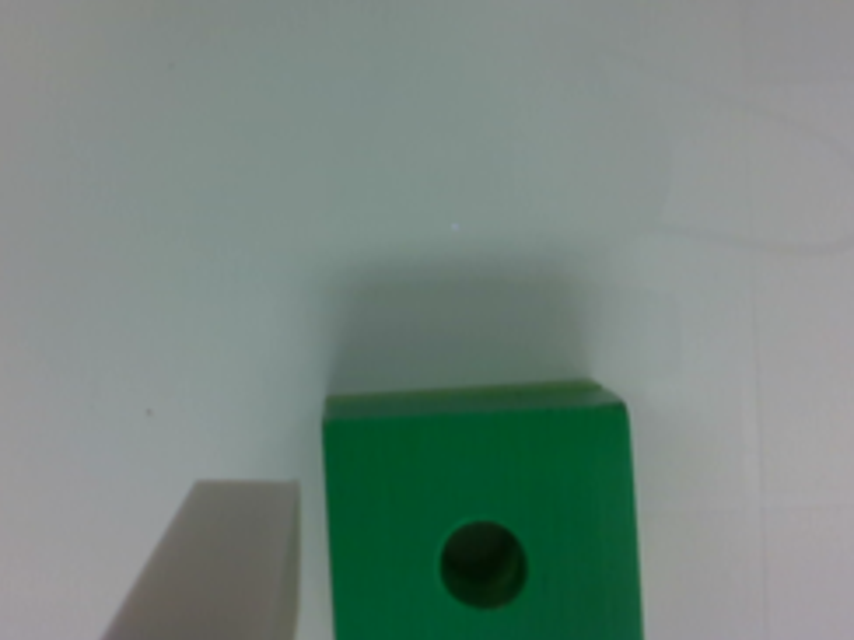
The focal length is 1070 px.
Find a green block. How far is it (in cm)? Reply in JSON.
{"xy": [481, 505], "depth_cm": 20.8}
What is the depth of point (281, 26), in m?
0.24
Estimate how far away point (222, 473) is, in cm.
23.7
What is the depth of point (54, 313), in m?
0.24
